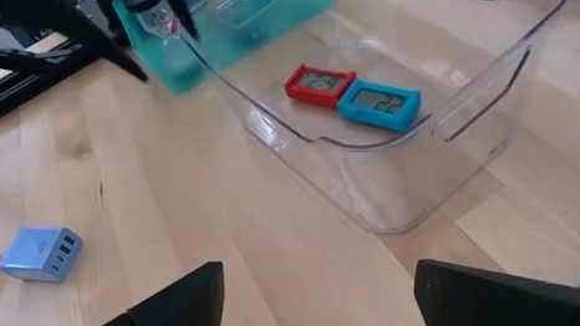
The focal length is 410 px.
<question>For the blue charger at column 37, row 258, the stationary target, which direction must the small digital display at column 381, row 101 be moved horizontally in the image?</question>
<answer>left</answer>
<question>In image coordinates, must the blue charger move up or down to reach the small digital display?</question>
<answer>up</answer>
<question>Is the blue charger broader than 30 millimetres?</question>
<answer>yep</answer>
